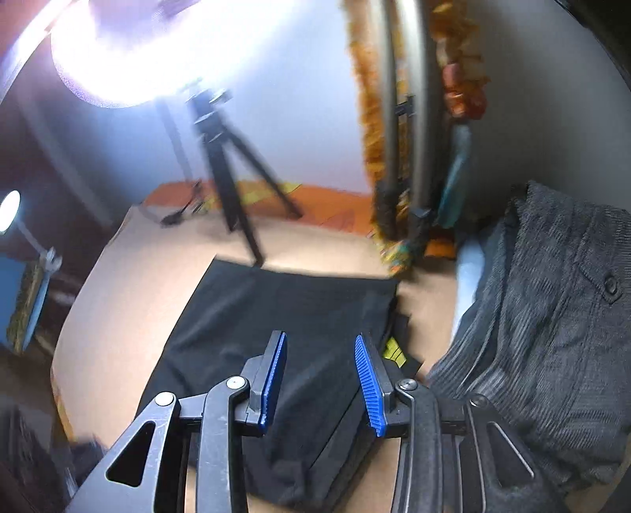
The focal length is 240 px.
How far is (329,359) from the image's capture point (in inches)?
8.07

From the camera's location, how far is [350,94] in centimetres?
23.1

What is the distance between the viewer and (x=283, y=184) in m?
0.39

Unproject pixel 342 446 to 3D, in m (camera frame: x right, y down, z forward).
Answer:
(0.022, 0.144, 0.163)

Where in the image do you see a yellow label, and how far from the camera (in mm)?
[394,349], 193 mm

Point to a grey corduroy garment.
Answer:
(552, 336)

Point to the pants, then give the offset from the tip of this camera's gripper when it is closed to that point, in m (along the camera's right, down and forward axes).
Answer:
(284, 315), offset (-0.033, 0.007, 0.109)

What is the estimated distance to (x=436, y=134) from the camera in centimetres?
15.6

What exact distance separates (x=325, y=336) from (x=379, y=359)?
12.8 cm

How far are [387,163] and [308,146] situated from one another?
15.2 cm

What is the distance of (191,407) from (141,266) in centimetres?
40.5

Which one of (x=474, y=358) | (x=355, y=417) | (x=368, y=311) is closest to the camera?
(x=474, y=358)

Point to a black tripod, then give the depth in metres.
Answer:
[221,172], 0.212 metres

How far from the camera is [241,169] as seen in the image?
409 millimetres

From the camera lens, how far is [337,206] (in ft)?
1.07

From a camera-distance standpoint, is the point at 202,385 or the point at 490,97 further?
the point at 202,385

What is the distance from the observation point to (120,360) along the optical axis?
0.26 metres

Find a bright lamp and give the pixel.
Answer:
(130,47)

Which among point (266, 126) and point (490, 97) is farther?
point (266, 126)

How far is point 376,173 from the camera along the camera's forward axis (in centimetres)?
24.5

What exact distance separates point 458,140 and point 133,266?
526mm

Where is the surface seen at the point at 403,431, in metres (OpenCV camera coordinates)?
(0.027, 0.049, 0.061)
